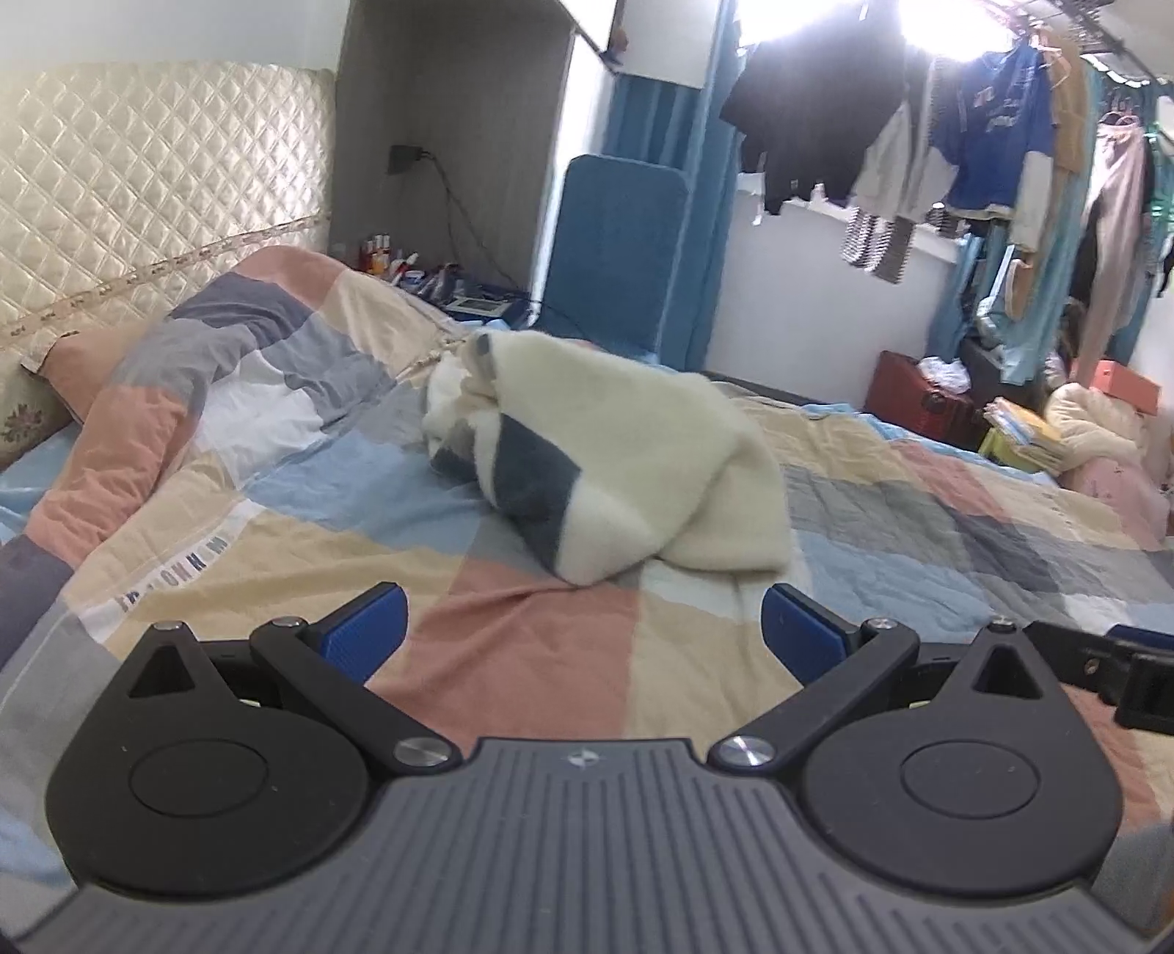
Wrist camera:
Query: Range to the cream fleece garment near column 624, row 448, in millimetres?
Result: 550
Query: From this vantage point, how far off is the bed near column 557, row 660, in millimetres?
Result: 401
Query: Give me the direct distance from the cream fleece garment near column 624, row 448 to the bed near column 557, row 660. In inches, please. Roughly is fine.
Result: 9
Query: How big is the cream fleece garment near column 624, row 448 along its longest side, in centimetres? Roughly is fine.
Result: 43
